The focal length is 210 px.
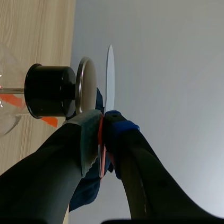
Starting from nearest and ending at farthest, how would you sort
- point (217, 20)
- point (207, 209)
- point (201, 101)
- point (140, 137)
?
point (140, 137) < point (217, 20) < point (201, 101) < point (207, 209)

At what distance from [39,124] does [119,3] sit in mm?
731

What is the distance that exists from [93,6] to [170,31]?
372mm

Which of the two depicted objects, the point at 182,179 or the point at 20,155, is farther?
the point at 182,179

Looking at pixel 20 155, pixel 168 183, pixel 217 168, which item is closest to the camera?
pixel 168 183

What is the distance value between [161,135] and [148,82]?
355 mm

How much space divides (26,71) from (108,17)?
0.694m

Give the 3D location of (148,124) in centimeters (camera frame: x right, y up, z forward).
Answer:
(21.5, -7.1, 122.1)

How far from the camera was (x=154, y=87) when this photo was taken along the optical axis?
1.105 m

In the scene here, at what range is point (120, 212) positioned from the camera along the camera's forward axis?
5.604 ft

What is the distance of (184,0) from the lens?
0.904 meters

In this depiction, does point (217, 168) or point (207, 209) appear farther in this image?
point (207, 209)

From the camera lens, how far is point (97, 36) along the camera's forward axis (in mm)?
998

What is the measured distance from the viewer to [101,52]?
1.033 meters

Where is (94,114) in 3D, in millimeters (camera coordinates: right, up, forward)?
(-10, -1, 117)

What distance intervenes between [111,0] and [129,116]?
1.982ft

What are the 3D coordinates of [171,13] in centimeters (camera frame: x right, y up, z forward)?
(27.3, 45.2, 93.0)

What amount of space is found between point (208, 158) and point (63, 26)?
120.1 centimetres

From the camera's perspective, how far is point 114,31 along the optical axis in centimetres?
98.1

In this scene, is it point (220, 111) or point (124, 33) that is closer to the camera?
point (124, 33)

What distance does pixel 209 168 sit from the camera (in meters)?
1.366

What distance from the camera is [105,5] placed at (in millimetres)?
932

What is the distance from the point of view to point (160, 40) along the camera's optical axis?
38.97 inches
